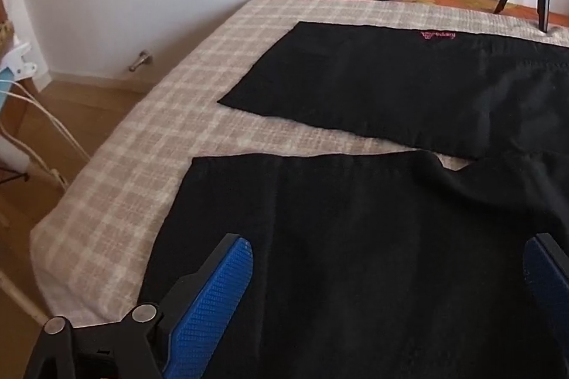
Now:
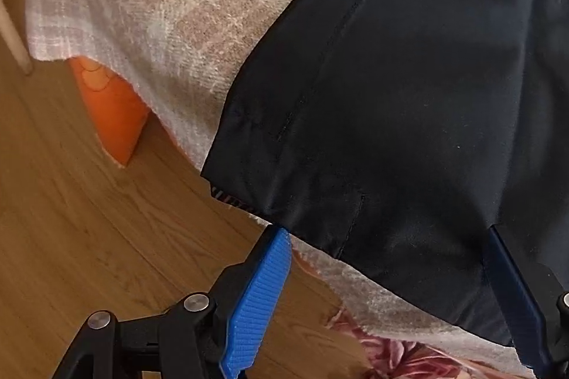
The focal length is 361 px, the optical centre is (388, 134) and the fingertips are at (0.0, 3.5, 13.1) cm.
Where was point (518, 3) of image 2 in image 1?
[264, 204]
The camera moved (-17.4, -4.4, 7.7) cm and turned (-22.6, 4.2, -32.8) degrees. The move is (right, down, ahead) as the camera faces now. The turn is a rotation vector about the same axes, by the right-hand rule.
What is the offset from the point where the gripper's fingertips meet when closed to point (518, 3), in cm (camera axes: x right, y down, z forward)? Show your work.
In image 1: (264, 204)
Lens distortion: too large to triangulate
Depth by eye ≈ 17.7 cm
Right of the camera ≈ 7.0 cm
Down from the camera ≈ -7.1 cm
Offset = (right, down, depth) - fingertips = (7.0, -7.1, 17.7) - (0.0, 3.5, 13.1) = (7.0, -10.6, 4.6) cm
Is that point where the fingertips would close? no
